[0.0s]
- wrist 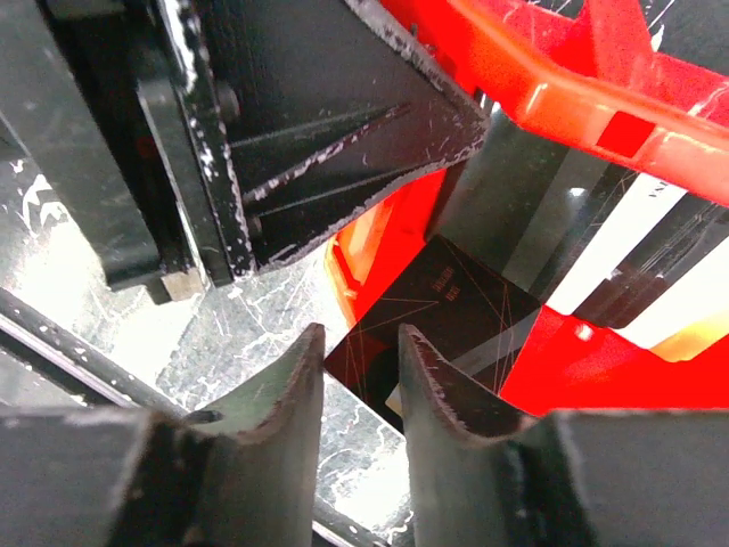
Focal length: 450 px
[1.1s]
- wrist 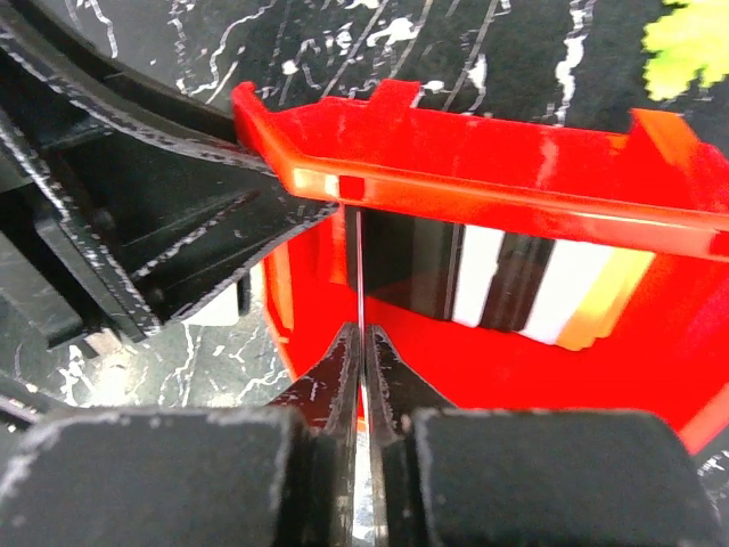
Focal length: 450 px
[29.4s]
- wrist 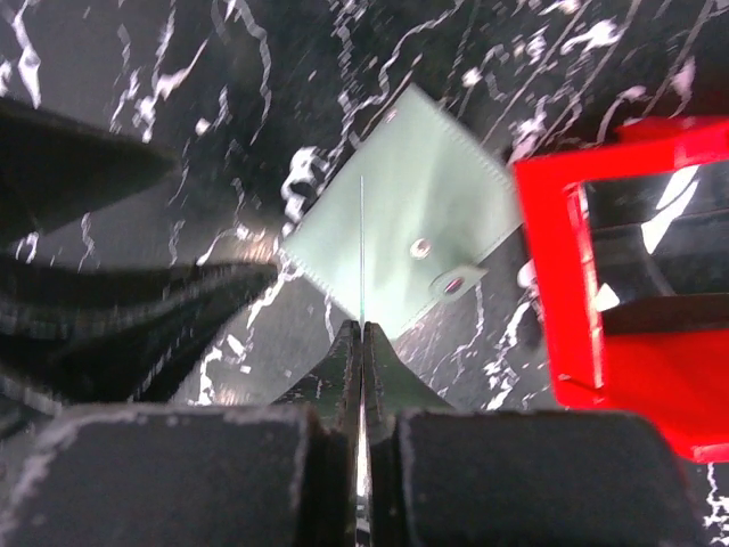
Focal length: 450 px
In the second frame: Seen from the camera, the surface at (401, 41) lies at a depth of 206 millimetres.
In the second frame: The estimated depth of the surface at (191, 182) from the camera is 134 millimetres.
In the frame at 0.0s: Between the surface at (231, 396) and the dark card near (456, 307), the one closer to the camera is the surface at (231, 396).
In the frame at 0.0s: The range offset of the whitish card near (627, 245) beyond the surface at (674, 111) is 94 millimetres.
